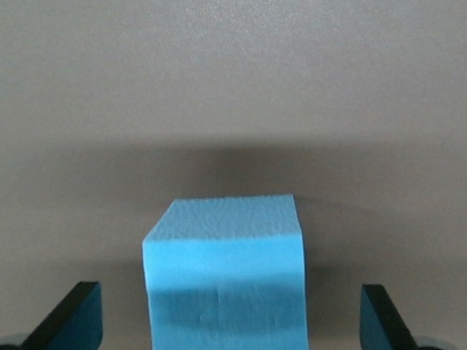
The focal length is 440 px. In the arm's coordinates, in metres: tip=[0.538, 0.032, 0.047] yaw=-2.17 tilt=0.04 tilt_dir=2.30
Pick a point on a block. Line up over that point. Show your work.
Block: at (225, 292)
Spot straight below the gripper: (232, 293)
Gap right in the image ≈ 0.000 m
Gap up in the image ≈ 0.009 m
Image right, in the arm's axes = (cos(yaw), sin(yaw)) = (cos(-2.17), sin(-2.17)) = (-0.564, -0.826)
Image up, in the arm's axes = (-sin(yaw), cos(yaw)) = (0.826, -0.564)
Move = gap right * image right + gap up * image up = 0.000 * (-0.564, -0.826) + 0.009 * (0.826, -0.564) = (0.007, -0.005) m
Goal = tip + move = (0.538, 0.032) + (0.007, -0.005) = (0.545, 0.027) m
Distance to move = sqrt(0.007^2 + (-0.005)^2) = 0.009 m
Already lined up (within 0.02 m)? 0.009 < 0.02, so yes
